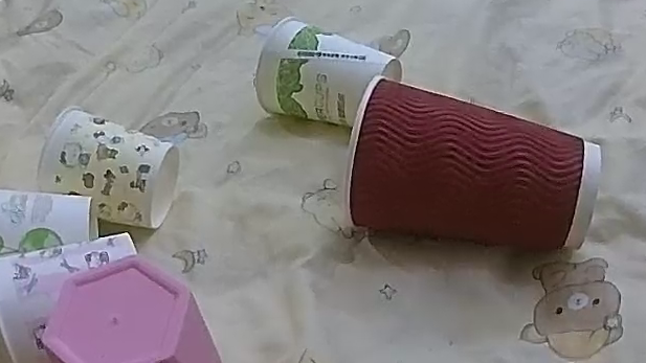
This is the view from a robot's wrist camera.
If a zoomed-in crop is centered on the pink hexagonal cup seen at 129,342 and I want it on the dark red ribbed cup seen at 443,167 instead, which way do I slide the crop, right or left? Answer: Right
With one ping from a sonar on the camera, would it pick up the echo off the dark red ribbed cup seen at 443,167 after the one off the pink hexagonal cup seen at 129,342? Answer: Yes
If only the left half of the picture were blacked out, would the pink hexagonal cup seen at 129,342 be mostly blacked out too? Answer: Yes
